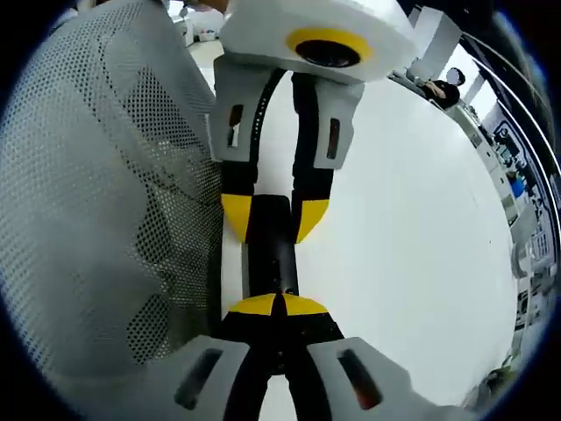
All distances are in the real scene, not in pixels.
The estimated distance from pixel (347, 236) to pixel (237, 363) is one hundred fifty-nine millimetres.
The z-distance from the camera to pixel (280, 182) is one hundred ninety-three millimetres.
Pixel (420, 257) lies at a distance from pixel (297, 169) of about one hundred ninety-four millimetres.
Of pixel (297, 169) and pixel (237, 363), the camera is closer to pixel (237, 363).
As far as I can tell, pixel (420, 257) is one hundred seventy-eight millimetres from the camera.
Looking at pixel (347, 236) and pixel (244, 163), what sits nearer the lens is pixel (244, 163).
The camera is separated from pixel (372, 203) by two hundred one millimetres.
